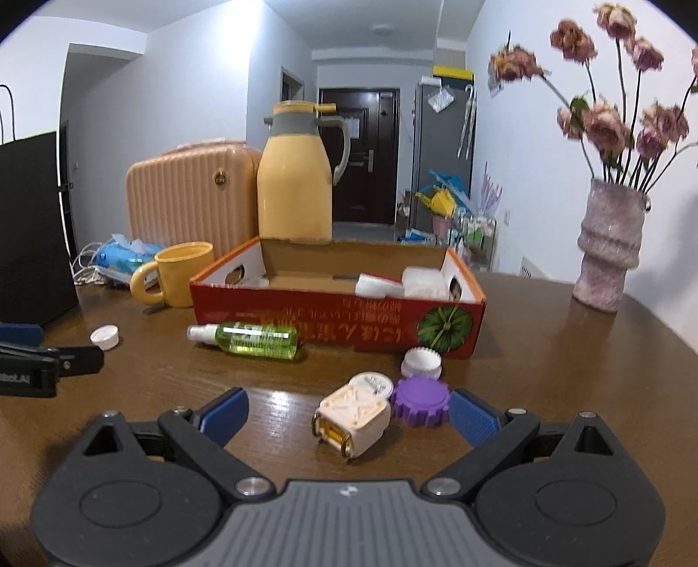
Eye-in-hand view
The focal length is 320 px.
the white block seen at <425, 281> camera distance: 433 millimetres.
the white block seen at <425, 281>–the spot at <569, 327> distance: 242 millimetres.
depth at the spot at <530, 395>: 283 millimetres.
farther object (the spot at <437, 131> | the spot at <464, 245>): The spot at <437, 131>.
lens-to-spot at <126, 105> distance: 2308 millimetres.
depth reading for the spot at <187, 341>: 361 millimetres.
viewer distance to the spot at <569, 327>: 416 millimetres.
